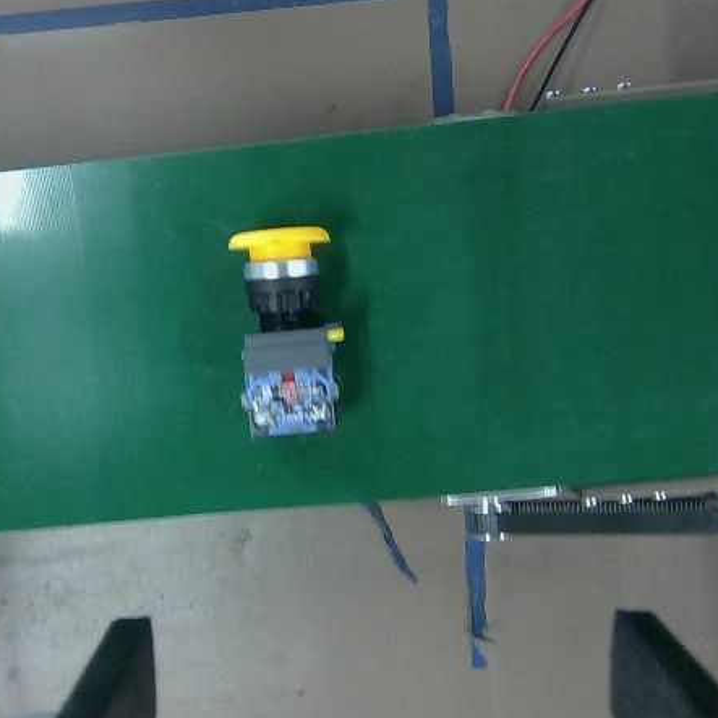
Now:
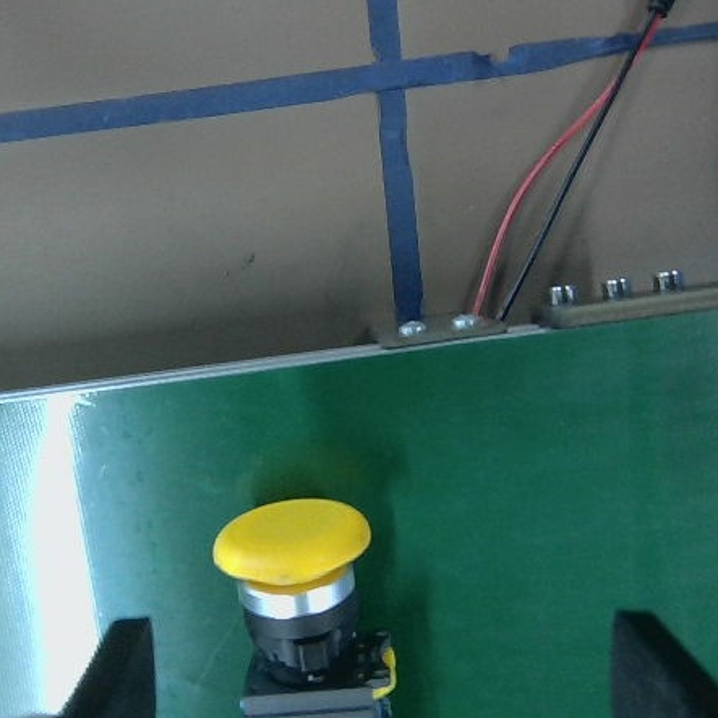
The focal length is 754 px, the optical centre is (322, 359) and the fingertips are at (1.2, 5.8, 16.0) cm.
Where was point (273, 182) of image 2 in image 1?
[351, 53]
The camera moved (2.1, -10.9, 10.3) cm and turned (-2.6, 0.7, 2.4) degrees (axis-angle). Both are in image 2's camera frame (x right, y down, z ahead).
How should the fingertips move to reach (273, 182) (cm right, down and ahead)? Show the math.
In image 1: (351, 53)
Lens distortion: small
Without the rotation = (351, 53) rotated by (2.6, -0.7, -2.4) degrees = (328, 12)
Parallax in y = 12 - 182 = -170 px
Pixels from centre = 12 - 359 = -347 px
Depth = (focal length * move down - pixels from centre * move ahead) / parallax = (754 * (-10.9) - (-347) * 10.3) / (-170) = (-8218.6 - (-3574.1)) / (-170) = -4644.5 / (-170) = 27.3 cm
Right of the camera = (x - centre x) * depth / focal length = (273 - 322) * 27.3 / 754 = -1.8 cm
Down from the camera = (y - centre y) * depth / focal length = (182 - 359) * 27.3 / 754 = -6.4 cm
Offset = (right, down, depth) - fingertips = (-1.8, -6.4, 27.3) - (1.2, 5.8, 16.0) = (-3.0, -12.2, 11.3) cm
If I closed now, would that point be between the fingertips? no
